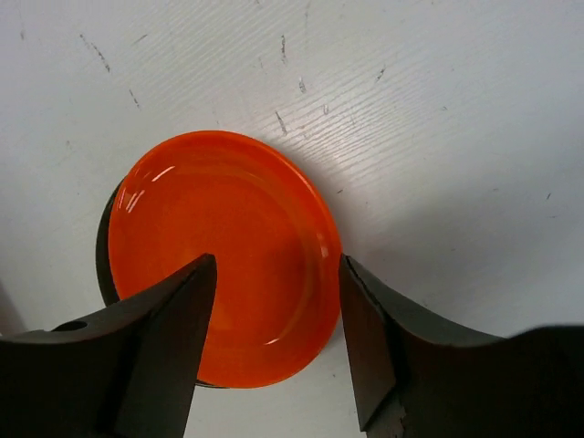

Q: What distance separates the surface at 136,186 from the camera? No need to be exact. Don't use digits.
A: Twenty-one centimetres.
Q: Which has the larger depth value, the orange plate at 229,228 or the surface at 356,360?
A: The orange plate at 229,228.
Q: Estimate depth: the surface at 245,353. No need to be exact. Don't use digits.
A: Twenty-two centimetres.
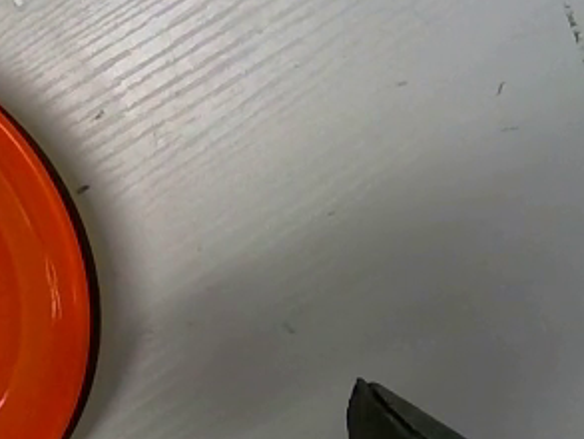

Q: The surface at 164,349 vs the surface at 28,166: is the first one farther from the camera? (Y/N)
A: Y.
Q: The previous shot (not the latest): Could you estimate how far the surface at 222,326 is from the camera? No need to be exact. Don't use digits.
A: Twenty-three centimetres.
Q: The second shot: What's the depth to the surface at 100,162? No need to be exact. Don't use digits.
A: Twenty-three centimetres.
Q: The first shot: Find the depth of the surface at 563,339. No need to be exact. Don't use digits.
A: Three centimetres.
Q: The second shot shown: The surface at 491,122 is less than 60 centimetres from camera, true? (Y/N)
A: Y.
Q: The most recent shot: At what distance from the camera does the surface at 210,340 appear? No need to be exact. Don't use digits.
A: Twenty-three centimetres.
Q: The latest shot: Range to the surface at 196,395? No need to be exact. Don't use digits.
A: Twenty-four centimetres.
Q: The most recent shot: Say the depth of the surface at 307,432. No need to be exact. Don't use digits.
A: Twenty-four centimetres.
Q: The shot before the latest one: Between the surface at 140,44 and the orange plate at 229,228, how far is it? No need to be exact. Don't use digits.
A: Fourteen centimetres.
